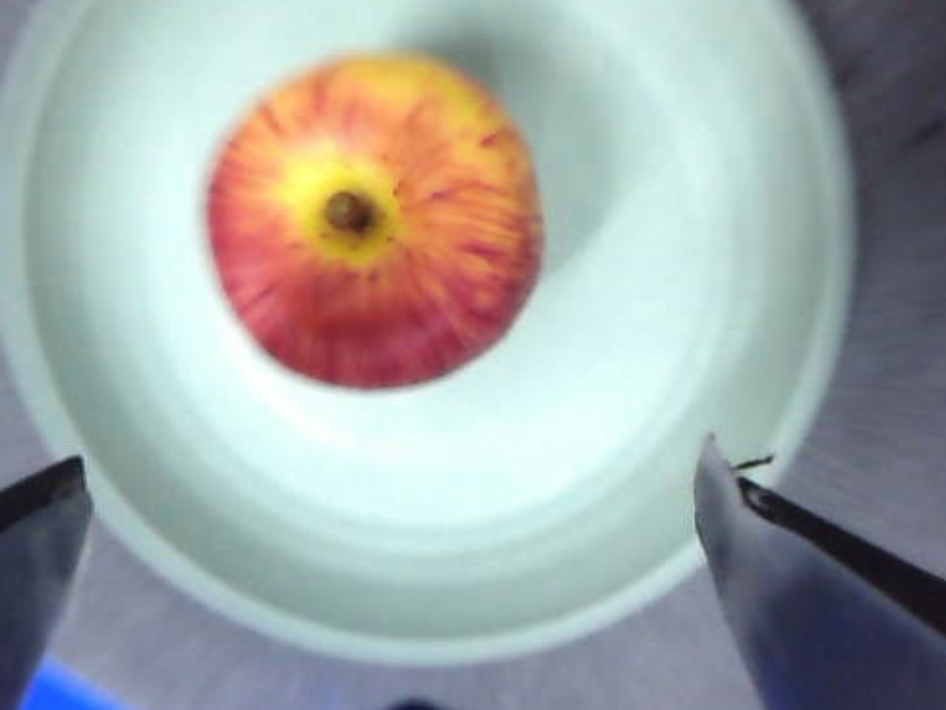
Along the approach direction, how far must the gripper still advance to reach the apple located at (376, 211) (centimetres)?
5.0
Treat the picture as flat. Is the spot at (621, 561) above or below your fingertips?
Below.
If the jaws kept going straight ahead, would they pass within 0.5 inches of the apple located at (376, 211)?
No.
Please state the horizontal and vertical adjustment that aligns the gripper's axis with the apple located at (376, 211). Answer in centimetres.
0.5 left, 3.0 up
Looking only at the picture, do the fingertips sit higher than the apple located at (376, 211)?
No.
